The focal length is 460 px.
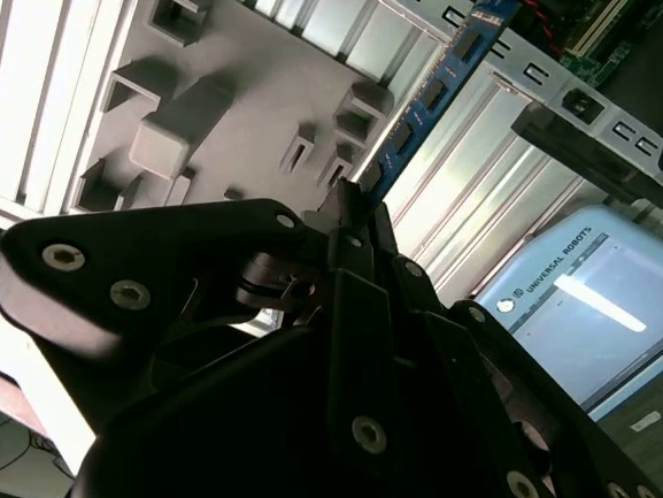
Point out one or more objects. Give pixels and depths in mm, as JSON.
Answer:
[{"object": "ram", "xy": [430, 86], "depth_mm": 151}]

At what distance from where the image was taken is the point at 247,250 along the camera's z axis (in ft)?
0.343

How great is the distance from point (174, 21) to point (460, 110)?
23.1cm

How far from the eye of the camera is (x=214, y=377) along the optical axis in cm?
7.1

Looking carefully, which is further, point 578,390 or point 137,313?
point 578,390

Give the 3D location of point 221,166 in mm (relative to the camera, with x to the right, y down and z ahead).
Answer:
(-96, -72, 395)

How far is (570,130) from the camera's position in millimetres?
229

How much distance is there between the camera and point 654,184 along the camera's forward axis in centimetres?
24.3

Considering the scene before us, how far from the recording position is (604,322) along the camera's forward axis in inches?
18.23

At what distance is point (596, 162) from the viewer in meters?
0.245

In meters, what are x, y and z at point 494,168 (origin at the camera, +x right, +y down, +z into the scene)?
(0.144, -0.071, 0.403)

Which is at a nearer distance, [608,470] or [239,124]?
[608,470]

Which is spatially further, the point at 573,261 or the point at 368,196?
the point at 573,261

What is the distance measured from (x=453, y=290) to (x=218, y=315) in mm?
398

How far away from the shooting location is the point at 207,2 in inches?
12.51

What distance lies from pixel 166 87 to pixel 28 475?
6.722 ft

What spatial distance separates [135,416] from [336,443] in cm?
2.8

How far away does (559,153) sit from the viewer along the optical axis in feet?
0.826
